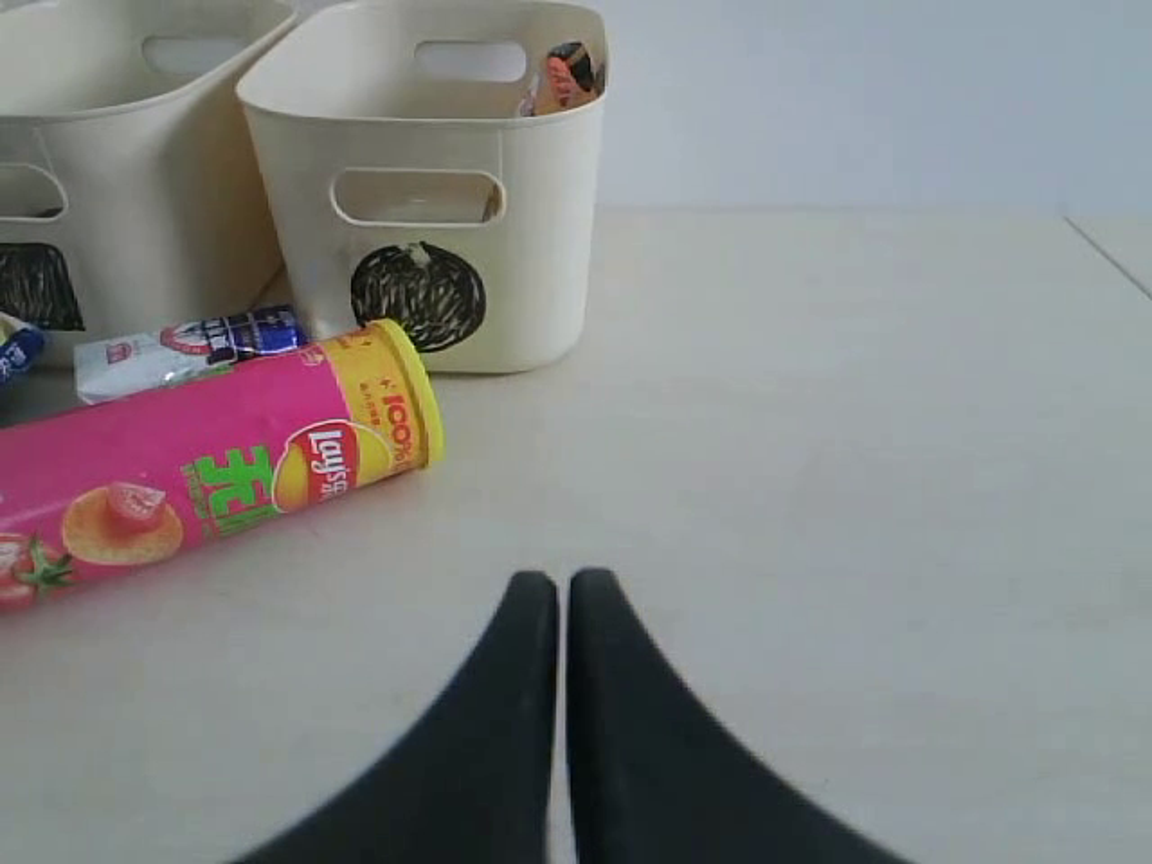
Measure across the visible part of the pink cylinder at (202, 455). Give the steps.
True span ≈ 6.4 cm
Endpoints: (180, 385), (228, 534)
Span in the image = √((228 − 180)² + (534 − 385)²) = 157 px
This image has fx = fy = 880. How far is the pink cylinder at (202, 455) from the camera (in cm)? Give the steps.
Distance from the camera = focal length × true span ÷ span in the image = 880 × 6.4 ÷ 157 = 35.9 cm
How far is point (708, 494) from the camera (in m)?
0.41
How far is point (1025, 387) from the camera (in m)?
0.48
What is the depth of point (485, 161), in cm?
40.3
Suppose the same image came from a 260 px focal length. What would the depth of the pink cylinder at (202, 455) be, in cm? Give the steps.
Distance from the camera = focal length × true span ÷ span in the image = 260 × 6.4 ÷ 157 = 10.6 cm
